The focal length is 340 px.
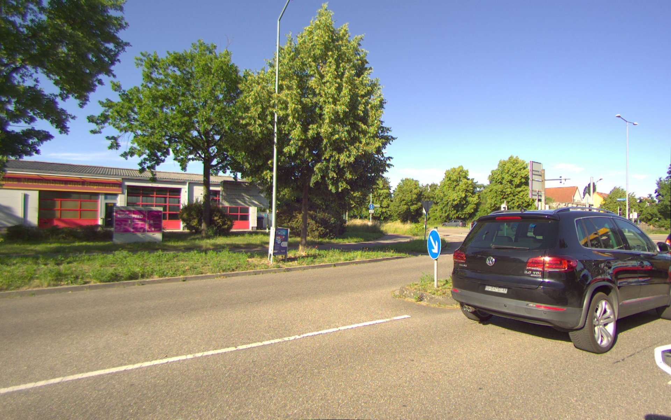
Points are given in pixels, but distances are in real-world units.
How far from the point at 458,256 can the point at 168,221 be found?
94.3ft

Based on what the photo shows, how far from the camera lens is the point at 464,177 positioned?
6796 centimetres

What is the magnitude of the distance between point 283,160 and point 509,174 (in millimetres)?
57454

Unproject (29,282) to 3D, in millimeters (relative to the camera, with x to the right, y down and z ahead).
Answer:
(-6830, 1497, 7623)

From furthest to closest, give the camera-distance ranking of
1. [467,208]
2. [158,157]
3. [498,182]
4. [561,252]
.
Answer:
[467,208], [498,182], [158,157], [561,252]

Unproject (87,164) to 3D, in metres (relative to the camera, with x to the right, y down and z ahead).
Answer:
(-22.35, -4.12, 30.75)

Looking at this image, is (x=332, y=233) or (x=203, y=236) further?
(x=332, y=233)

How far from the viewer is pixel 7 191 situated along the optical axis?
2325 cm

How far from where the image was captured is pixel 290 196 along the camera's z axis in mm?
25664

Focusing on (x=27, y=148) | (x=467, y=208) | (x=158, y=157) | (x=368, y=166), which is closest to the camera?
(x=368, y=166)

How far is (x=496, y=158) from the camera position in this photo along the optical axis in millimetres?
63182

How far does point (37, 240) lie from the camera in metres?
15.1

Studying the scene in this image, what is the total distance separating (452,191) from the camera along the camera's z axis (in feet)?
221

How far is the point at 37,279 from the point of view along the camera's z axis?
7.74m

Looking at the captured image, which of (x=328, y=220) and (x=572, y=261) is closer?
(x=572, y=261)

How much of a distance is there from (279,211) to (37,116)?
45.5 feet

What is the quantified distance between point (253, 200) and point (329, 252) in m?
11.0

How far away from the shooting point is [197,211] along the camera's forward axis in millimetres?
19470

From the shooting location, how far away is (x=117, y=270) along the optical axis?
8773mm

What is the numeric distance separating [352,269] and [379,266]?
1.08 m

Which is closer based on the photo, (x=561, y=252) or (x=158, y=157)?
(x=561, y=252)

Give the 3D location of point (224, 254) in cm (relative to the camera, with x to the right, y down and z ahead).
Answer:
(-383, 136, 1164)

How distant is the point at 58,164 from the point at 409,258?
29215mm
